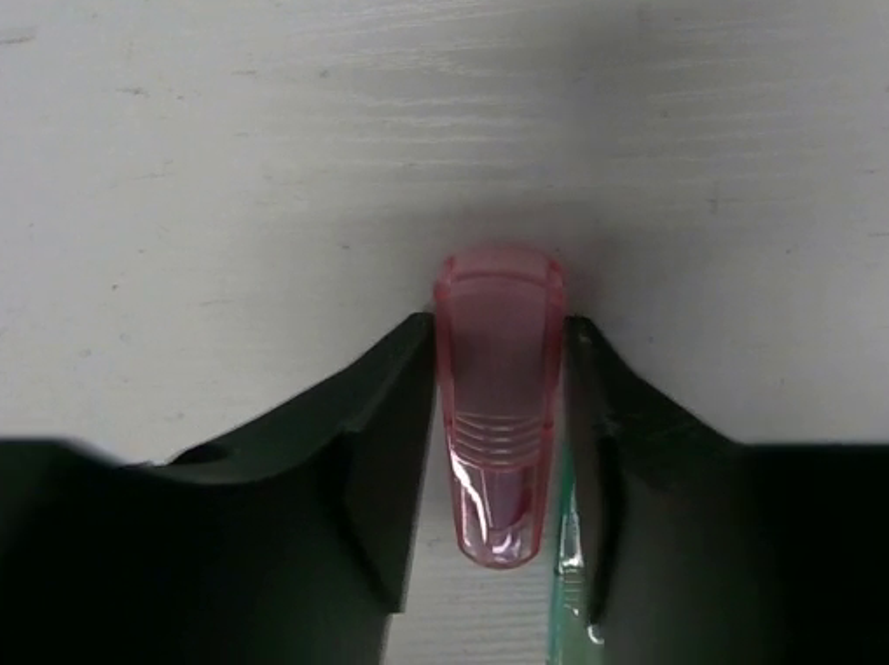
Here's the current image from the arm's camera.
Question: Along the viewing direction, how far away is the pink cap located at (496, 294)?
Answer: 5.3 in

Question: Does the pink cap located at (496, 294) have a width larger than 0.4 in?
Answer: Yes

